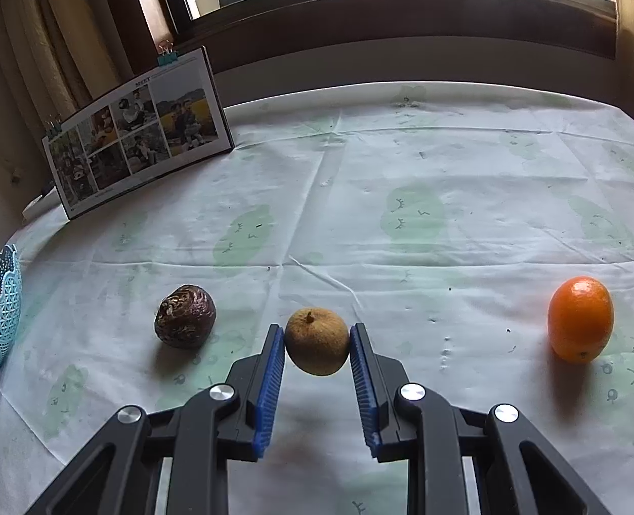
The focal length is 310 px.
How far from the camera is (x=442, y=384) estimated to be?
122mm

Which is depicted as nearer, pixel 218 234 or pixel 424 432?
pixel 424 432

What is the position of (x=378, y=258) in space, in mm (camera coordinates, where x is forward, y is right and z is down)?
(184, 37, 1)

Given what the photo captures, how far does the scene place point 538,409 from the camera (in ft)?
0.325

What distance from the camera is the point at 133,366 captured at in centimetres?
16.4

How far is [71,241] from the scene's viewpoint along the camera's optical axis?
1.039ft

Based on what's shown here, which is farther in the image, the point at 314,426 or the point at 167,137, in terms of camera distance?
the point at 167,137

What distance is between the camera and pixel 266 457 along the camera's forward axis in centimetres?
11.5

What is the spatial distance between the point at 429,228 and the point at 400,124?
0.556 ft

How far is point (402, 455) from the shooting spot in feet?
0.208

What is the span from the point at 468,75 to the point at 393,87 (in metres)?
0.333

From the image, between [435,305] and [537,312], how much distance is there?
58 mm

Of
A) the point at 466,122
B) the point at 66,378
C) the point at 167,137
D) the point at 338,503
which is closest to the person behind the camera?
the point at 338,503

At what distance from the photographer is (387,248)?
18.8cm

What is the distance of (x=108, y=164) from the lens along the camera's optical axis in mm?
345

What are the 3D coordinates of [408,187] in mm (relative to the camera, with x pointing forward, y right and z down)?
(226, 70, -53)

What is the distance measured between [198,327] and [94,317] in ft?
0.405

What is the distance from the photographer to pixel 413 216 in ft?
0.666

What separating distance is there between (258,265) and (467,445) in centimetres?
16.7

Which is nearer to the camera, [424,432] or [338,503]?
[424,432]

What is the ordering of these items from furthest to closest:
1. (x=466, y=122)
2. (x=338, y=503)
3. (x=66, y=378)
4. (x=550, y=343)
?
(x=466, y=122) > (x=66, y=378) > (x=550, y=343) > (x=338, y=503)

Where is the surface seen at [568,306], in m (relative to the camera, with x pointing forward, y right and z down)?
(0.102, 0.110, 0.022)

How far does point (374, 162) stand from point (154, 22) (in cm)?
79.8
